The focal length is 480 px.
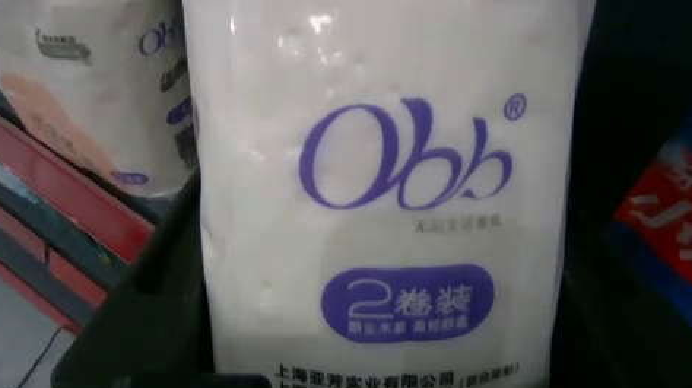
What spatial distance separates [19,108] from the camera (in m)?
0.323

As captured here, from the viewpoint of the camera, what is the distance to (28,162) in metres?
0.361

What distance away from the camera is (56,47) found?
22.8cm

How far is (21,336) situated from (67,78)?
45.59 inches

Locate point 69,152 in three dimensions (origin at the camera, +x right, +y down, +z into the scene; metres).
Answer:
(-0.191, -0.029, 0.323)

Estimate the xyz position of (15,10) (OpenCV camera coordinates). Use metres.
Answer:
(-0.159, -0.088, 0.219)

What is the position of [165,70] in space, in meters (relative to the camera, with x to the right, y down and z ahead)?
(-0.098, -0.067, 0.254)

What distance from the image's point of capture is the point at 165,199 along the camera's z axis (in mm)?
333

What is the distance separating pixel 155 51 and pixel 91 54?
1.20 inches

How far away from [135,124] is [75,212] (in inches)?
4.95

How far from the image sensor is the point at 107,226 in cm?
33.9

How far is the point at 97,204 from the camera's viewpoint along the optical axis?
0.337m

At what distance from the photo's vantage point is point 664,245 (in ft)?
0.820

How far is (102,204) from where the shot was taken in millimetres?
334

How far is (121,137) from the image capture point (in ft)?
0.907
